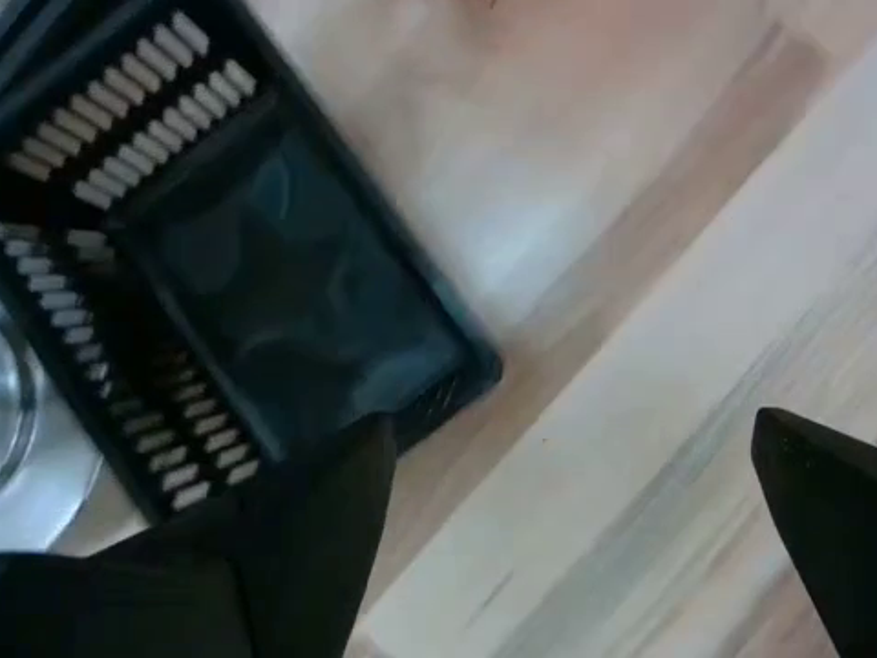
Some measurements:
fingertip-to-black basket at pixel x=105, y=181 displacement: Left by 15.9 centimetres, up by 3.5 centimetres, forward by 12.0 centimetres.
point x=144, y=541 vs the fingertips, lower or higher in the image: Lower.
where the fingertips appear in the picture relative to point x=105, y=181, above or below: Below.
